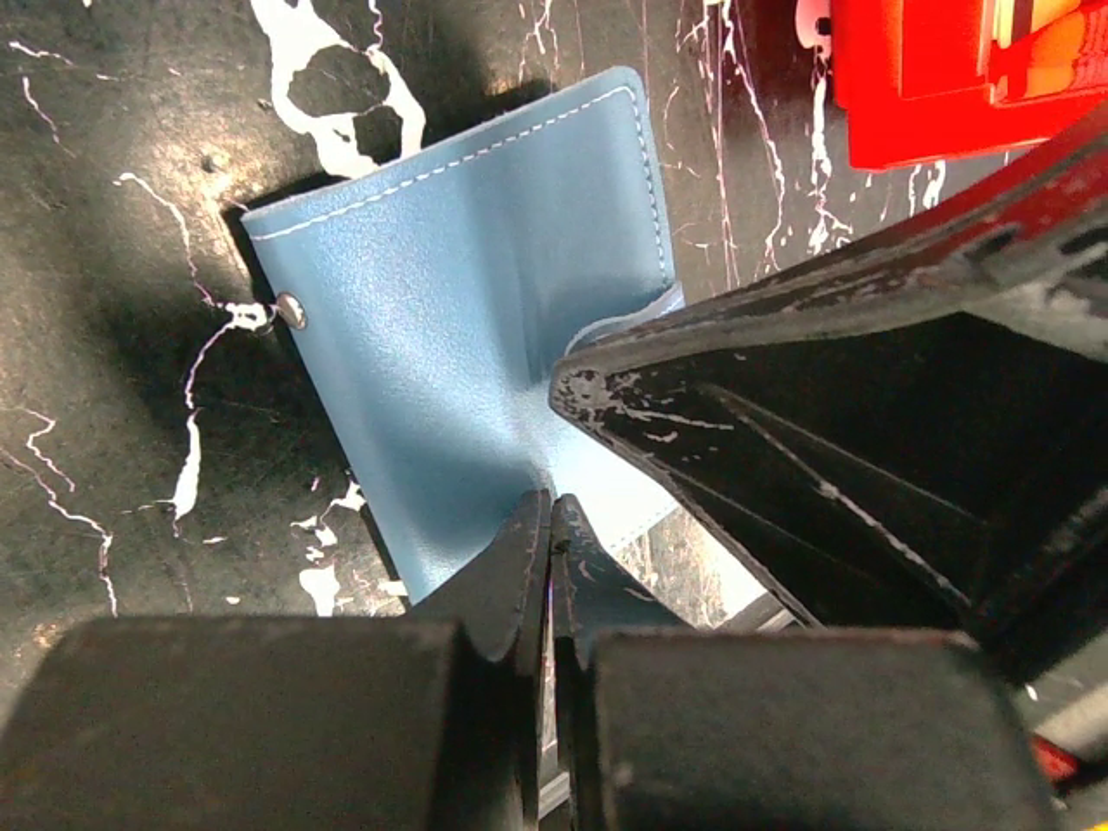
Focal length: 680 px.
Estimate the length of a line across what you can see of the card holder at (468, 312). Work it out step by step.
True span: about 7.9 cm
Edge pixels: (331, 421), (681, 284)
Span in the image = sqrt((681 - 331)^2 + (421 - 284)^2) = 376 px
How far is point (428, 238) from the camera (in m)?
0.115
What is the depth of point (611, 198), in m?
0.133
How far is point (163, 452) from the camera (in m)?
0.119
